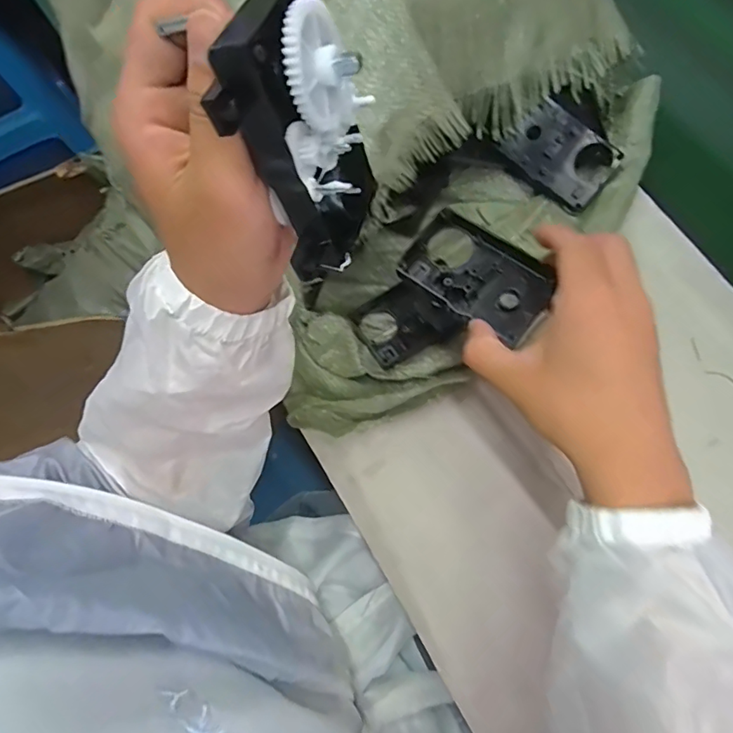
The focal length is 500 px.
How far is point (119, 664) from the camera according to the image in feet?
0.715

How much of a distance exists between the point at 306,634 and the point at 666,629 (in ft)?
0.743

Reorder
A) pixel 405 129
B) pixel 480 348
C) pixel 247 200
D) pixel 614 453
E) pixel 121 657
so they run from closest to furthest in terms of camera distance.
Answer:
pixel 247 200, pixel 121 657, pixel 614 453, pixel 480 348, pixel 405 129

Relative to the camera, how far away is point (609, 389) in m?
0.261

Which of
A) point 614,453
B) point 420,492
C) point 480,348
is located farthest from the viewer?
point 420,492

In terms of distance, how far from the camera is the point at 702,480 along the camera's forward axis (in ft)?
1.323

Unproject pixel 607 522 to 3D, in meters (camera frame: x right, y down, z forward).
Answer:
(0.120, 0.078, 0.247)

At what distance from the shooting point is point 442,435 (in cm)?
43.5

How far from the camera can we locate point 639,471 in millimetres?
249

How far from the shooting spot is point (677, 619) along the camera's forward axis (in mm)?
224

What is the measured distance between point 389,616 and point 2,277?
3.653 ft

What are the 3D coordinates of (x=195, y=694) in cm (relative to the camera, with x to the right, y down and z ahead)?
(-8.0, 15.5, 23.6)

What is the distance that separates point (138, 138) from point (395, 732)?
0.443 m

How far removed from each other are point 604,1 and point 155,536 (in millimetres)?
574

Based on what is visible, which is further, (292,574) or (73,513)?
(292,574)

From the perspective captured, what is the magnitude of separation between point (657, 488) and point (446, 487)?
0.659 feet

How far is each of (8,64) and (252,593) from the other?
1331 mm

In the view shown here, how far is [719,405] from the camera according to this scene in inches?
16.71

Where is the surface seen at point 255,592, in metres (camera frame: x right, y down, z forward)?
(-0.075, 0.153, 0.338)

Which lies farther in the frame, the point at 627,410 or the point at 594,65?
the point at 594,65

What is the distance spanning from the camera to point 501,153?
1.514 ft

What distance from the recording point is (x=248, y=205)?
198 mm

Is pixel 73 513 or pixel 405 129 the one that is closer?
pixel 73 513
